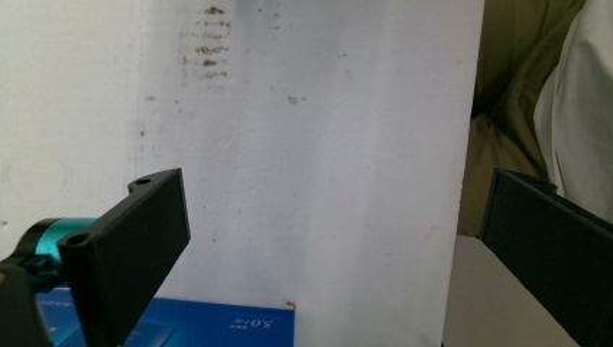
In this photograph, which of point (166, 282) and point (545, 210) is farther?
point (166, 282)

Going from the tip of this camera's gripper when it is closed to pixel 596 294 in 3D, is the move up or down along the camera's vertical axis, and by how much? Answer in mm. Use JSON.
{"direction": "down", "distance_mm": 18}

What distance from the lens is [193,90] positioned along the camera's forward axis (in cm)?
27.6

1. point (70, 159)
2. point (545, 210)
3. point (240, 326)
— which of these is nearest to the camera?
point (545, 210)

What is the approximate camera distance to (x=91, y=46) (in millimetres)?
272

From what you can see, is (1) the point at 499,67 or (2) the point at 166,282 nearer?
(2) the point at 166,282

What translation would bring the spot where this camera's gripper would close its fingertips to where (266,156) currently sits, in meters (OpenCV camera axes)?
(-0.045, -0.022, 0.167)

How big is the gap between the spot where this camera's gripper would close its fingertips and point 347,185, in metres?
0.172

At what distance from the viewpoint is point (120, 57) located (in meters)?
0.273

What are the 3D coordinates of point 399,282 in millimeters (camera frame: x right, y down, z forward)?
(86, 101, 290)

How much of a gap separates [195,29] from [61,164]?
16.9 cm

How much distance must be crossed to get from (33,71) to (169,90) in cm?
11.9

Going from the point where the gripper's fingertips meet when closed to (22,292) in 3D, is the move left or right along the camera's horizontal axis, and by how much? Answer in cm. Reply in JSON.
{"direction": "left", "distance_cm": 5.9}

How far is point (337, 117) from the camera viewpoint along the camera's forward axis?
28.0cm

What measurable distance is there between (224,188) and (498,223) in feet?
0.750

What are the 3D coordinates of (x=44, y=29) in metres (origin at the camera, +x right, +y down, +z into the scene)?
(-0.228, -0.125, 0.270)

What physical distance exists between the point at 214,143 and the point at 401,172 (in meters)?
0.169

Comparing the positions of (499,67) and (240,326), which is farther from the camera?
(499,67)

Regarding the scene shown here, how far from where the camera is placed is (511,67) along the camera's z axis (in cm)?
40.3

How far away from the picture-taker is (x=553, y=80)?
0.368 meters

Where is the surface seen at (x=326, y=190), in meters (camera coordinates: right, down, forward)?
(0.017, 0.015, 0.283)

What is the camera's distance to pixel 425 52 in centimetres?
27.9

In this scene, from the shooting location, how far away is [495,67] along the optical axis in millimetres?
412

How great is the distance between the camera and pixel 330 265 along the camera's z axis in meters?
0.287

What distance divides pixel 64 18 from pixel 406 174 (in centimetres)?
33.0

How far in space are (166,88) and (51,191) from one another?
0.139m

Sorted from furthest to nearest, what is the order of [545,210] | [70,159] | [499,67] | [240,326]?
1. [499,67]
2. [70,159]
3. [240,326]
4. [545,210]
